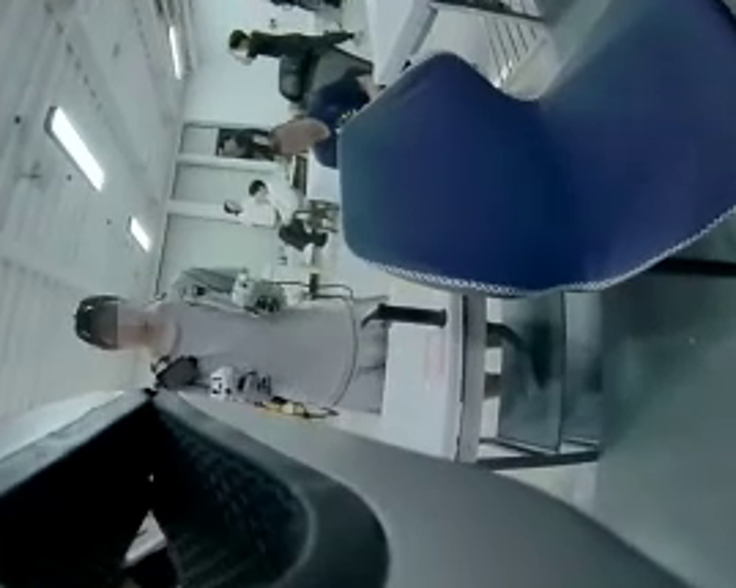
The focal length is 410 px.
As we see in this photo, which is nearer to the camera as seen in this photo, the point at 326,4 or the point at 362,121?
the point at 362,121

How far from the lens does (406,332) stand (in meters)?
1.312

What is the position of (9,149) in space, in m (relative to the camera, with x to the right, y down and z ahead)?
(-2.178, -0.860, 1.800)

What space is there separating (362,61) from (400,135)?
1741mm

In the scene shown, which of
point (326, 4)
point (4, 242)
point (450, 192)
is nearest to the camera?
point (450, 192)

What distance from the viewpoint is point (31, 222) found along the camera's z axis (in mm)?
2255

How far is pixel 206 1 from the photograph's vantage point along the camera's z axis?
4250 millimetres

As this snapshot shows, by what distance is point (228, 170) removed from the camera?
15.655ft

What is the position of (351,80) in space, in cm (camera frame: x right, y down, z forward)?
(-1.6, -109.5, 208.1)

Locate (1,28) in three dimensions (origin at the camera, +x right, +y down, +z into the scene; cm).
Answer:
(-198.8, -153.5, 139.3)

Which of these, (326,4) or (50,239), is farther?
(326,4)

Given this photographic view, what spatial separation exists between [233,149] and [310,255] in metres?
1.625

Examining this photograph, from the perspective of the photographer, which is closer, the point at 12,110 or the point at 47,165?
the point at 12,110

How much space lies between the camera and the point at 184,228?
473.2cm

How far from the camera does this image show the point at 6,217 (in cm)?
180.3

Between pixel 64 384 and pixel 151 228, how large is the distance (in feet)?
7.172

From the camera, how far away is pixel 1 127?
5.413ft

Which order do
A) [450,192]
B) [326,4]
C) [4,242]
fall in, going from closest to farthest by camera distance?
1. [450,192]
2. [4,242]
3. [326,4]

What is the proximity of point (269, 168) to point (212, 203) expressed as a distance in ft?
2.821

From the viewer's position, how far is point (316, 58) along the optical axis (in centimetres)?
212.3

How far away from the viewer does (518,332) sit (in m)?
1.356

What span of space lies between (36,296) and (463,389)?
10.122ft

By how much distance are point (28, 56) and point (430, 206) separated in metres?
2.852
